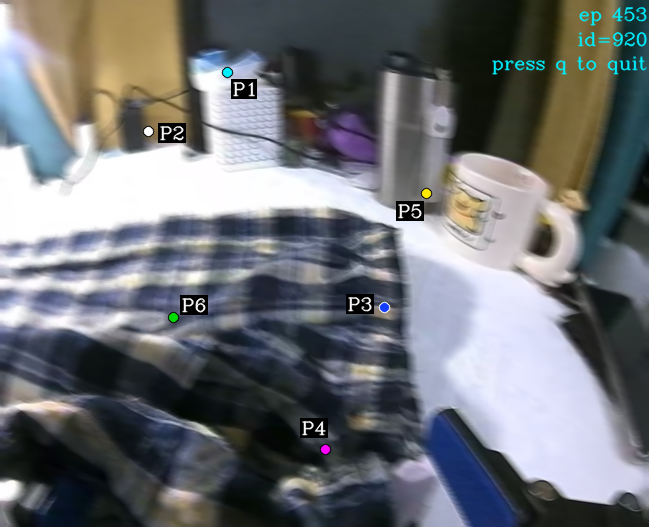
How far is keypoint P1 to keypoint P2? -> Approximately 19 centimetres.
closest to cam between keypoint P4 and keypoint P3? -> Keypoint P4.
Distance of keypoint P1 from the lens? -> Approximately 41 centimetres.
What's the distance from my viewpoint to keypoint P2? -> Approximately 51 centimetres.
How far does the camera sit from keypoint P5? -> Approximately 36 centimetres.
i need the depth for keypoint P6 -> Approximately 19 centimetres.
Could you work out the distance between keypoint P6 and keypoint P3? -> Approximately 13 centimetres.
